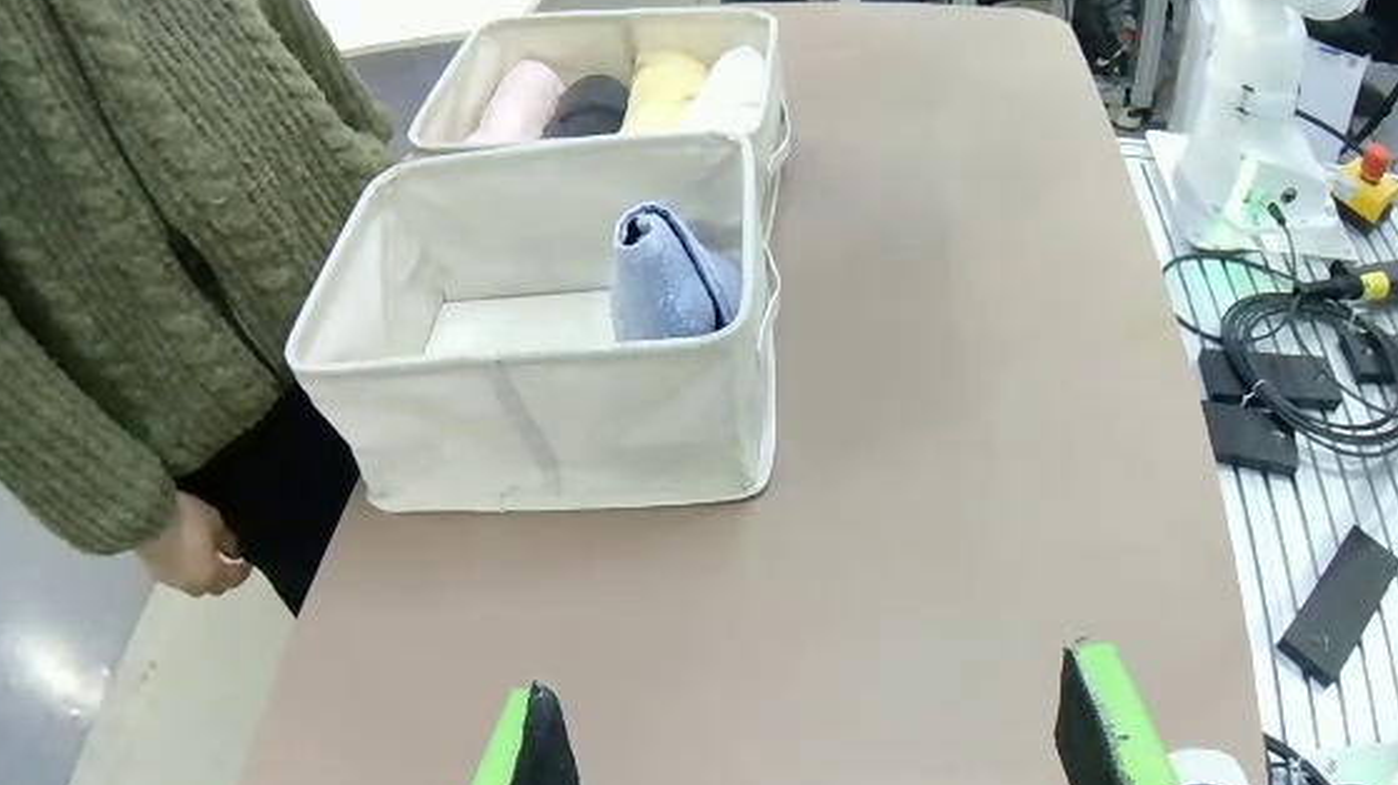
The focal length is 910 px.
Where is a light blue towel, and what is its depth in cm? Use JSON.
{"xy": [673, 288], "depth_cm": 48.7}
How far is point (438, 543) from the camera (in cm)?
57.9
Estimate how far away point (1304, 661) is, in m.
0.589
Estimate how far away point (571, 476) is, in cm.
56.3
